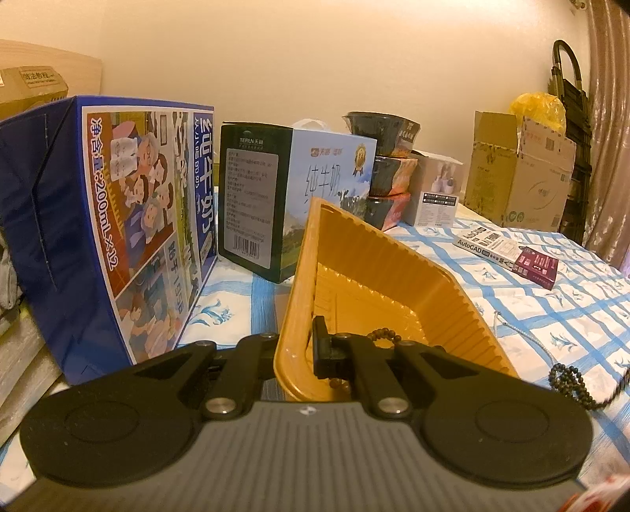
Q1. Where in the image can you see the small white box?
A1. (437, 192)

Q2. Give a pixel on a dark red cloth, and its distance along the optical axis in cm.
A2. I can't see the dark red cloth here.

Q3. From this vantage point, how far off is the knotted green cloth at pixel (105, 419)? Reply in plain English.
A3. I'd need a view that shows the knotted green cloth, and this one doesn't.

Q4. Find the orange tray and give the pixel.
A4. (377, 268)

